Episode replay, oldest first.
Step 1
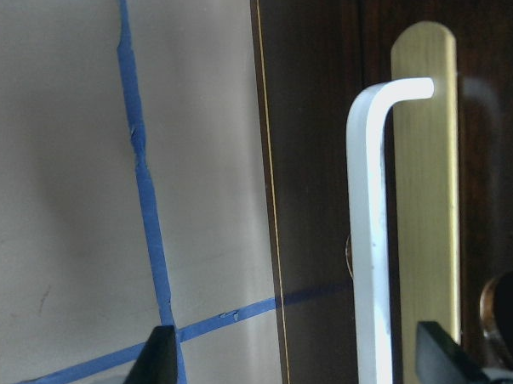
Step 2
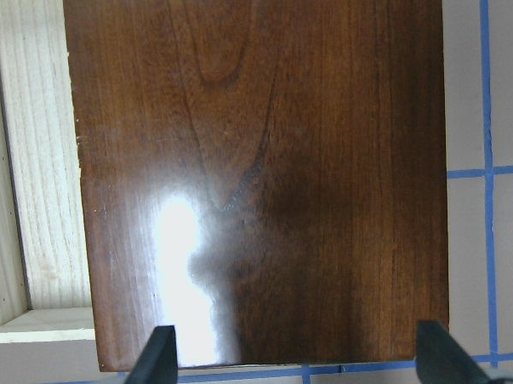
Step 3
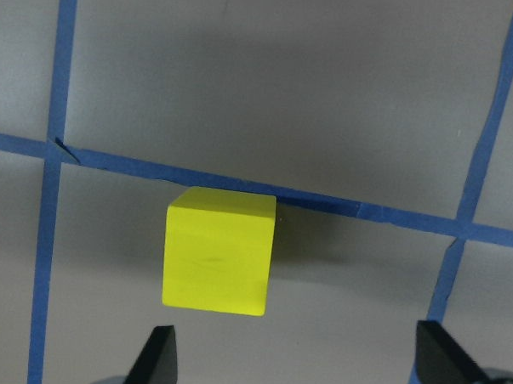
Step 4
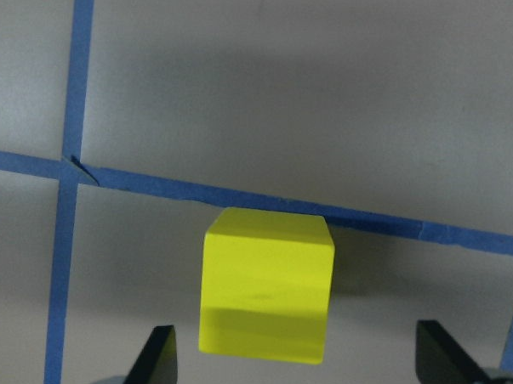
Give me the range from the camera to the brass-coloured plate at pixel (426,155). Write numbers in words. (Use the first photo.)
Fifteen centimetres
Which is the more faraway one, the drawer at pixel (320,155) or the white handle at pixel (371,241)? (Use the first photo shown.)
The drawer
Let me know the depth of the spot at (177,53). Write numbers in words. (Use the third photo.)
Twenty-two centimetres
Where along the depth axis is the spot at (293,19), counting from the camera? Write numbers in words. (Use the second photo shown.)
Twenty-one centimetres
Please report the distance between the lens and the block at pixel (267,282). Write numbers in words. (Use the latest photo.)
Fifteen centimetres
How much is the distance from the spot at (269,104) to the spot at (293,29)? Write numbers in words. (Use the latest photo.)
Four centimetres
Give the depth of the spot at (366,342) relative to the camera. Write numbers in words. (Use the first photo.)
Fifteen centimetres
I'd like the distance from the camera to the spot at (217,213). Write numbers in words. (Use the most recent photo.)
Twenty centimetres
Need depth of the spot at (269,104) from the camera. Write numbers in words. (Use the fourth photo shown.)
Nineteen centimetres
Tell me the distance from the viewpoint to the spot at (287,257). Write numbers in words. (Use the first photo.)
Twenty-eight centimetres
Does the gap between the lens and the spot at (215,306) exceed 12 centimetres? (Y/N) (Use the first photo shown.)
Y
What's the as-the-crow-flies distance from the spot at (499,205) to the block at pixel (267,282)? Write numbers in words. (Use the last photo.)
Twelve centimetres
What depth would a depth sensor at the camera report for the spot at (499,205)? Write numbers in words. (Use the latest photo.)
Nineteen centimetres
